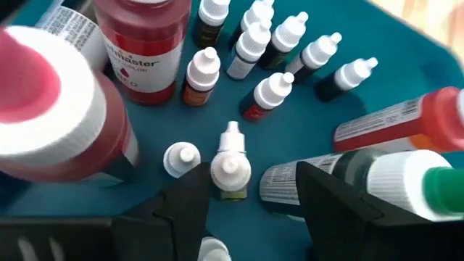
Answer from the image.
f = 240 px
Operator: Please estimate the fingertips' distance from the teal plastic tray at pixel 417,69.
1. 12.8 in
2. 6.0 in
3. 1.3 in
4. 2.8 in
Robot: 2.
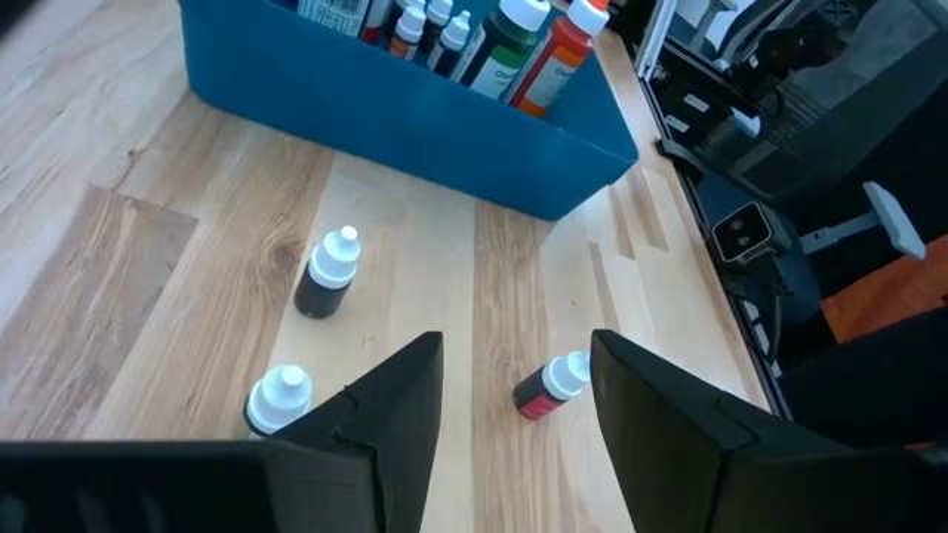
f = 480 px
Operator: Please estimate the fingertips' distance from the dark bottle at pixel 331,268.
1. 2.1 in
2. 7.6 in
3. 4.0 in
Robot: 3.
